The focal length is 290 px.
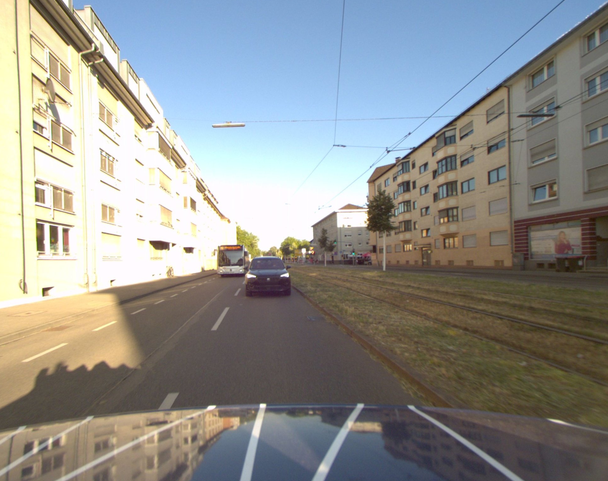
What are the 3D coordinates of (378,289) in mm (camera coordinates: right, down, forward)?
(3161, 2249, 13431)

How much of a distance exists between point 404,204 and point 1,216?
4280 centimetres

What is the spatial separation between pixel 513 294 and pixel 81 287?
17.5 meters

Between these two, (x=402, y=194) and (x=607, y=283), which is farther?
(x=402, y=194)

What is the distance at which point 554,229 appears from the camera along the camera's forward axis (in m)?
23.4

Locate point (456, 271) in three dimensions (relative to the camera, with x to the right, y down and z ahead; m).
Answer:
(13.98, 3.07, 29.64)

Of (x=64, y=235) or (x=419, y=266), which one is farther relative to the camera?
(x=419, y=266)

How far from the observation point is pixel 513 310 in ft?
27.6

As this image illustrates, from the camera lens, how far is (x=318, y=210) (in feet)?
76.5

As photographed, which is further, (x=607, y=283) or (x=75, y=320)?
(x=607, y=283)

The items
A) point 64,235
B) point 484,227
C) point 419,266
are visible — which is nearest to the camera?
point 64,235

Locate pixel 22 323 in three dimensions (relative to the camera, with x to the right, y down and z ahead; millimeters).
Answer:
(-7528, 2195, 6513)

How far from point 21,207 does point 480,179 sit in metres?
34.0

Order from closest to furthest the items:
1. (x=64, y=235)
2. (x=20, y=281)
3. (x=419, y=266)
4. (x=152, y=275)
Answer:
(x=20, y=281)
(x=64, y=235)
(x=152, y=275)
(x=419, y=266)

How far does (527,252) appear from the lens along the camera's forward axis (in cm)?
2524

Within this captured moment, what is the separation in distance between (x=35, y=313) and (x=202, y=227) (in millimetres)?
32872

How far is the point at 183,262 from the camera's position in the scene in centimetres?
2862

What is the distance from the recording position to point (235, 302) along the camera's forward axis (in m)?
10.7

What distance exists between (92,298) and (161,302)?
3.30 m

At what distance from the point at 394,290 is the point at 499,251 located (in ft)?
65.2

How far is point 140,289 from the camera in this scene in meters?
14.4

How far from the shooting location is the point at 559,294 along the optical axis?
11.3 metres

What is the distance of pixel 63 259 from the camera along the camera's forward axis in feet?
35.6
